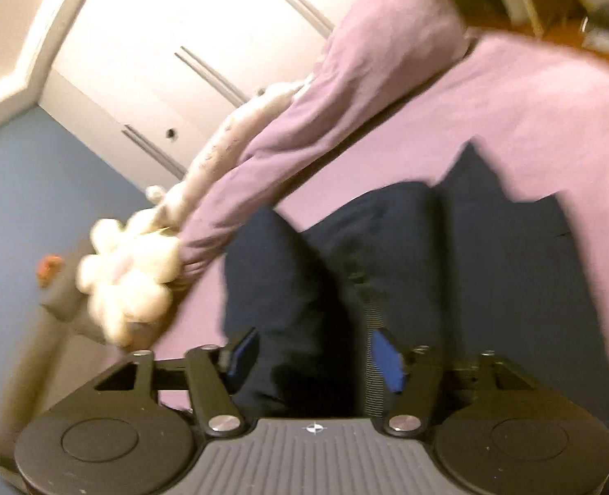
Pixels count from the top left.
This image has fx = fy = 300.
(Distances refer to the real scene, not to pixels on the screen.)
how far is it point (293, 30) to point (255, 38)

~0.8 feet.

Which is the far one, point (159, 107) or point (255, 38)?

Point (159, 107).

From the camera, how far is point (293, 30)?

~5.5 feet.

